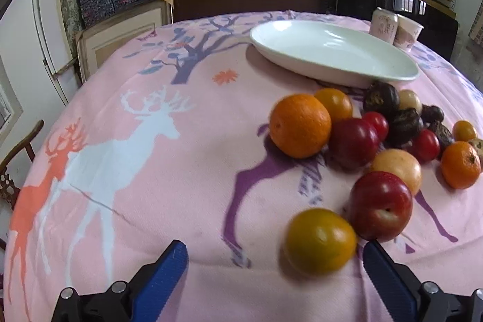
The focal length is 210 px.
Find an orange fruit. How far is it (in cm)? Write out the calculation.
Position in the image: (299, 120)
Edges: (277, 103), (322, 147)
Span in pixels = √((322 − 277)² + (147 − 103)²) = 63 px
Actual span ≈ 4.4 cm
Distance from the camera = focal length × actual span ÷ span in pixels = 210 × 4.4 ÷ 63 = 14.7 cm
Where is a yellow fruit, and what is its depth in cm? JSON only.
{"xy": [321, 241], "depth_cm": 9.3}
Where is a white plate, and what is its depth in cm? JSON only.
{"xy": [330, 53], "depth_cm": 28.5}
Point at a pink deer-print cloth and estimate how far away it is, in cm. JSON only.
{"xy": [160, 152], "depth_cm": 16.0}
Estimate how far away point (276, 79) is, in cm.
22.8
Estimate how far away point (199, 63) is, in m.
0.262
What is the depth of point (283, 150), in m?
0.152
